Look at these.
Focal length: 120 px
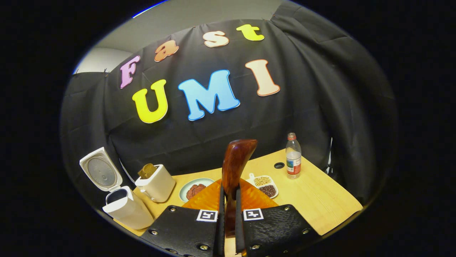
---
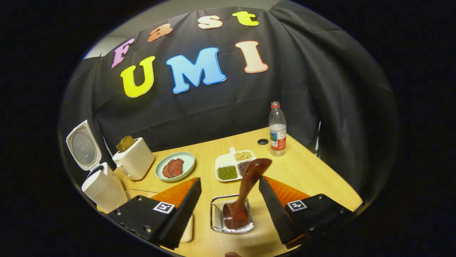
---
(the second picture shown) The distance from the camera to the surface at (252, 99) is 69 cm.
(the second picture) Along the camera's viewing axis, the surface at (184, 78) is 61 cm out.
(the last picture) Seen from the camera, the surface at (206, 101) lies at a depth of 67 cm.
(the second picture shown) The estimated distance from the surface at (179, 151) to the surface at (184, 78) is 50 cm.
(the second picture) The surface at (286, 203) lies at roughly 7 cm from the camera.
